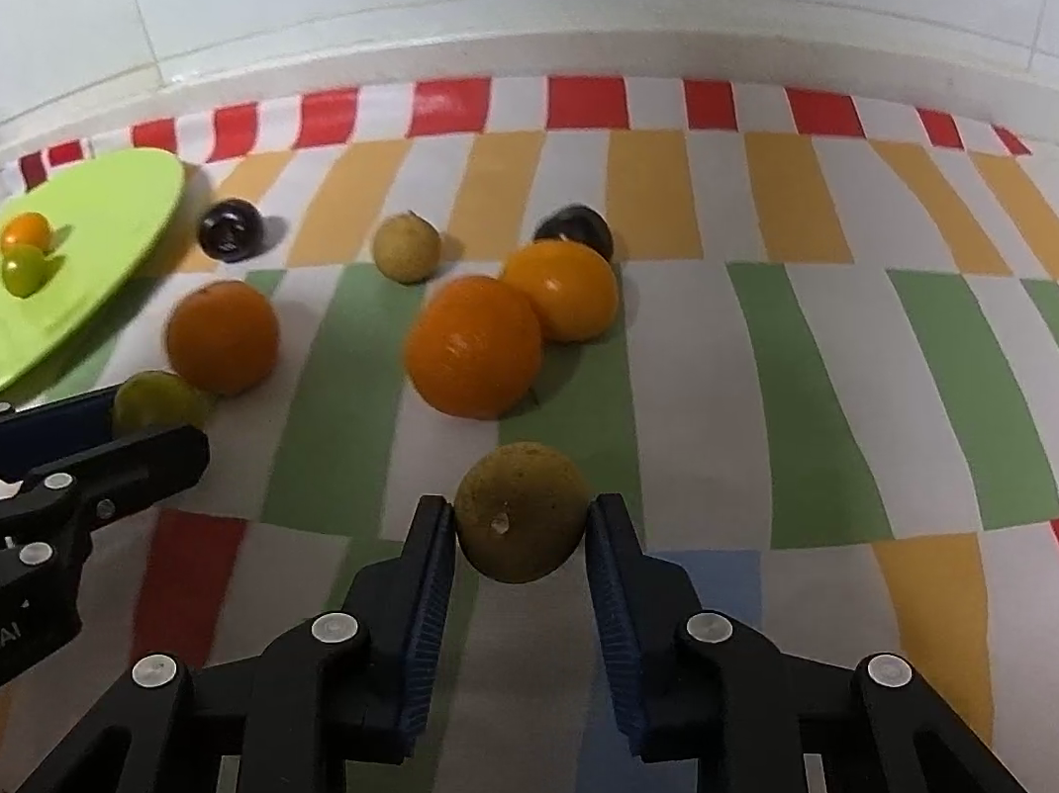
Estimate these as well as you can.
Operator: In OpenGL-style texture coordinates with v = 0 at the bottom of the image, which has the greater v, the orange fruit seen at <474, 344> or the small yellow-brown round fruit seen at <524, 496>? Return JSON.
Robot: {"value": "the orange fruit"}
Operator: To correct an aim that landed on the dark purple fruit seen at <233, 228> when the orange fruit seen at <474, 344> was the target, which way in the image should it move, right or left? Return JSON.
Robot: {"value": "right"}
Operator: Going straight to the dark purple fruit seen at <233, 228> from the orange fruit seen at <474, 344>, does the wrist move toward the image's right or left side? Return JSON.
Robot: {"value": "left"}
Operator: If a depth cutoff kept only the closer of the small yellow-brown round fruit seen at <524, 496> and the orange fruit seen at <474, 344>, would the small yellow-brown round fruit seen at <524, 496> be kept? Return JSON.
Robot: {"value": "yes"}
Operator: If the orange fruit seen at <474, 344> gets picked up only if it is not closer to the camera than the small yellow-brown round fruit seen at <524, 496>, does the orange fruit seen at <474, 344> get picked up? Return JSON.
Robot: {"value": "yes"}
